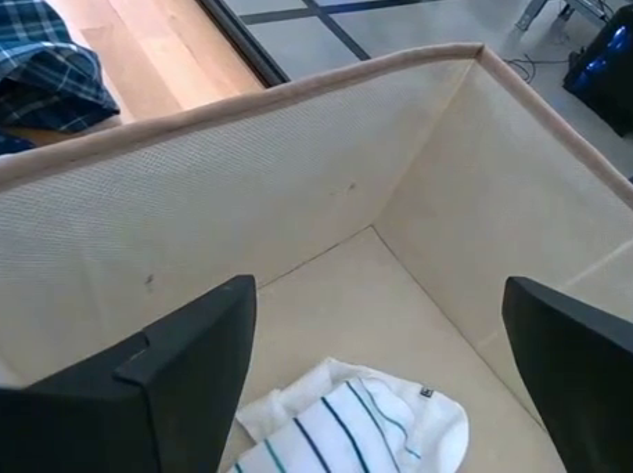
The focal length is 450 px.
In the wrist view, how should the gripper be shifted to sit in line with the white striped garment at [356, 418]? left by 0.002 meters / down by 0.154 meters
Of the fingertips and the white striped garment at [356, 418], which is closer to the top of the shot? the fingertips
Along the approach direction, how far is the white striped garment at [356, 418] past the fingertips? 0.121 meters
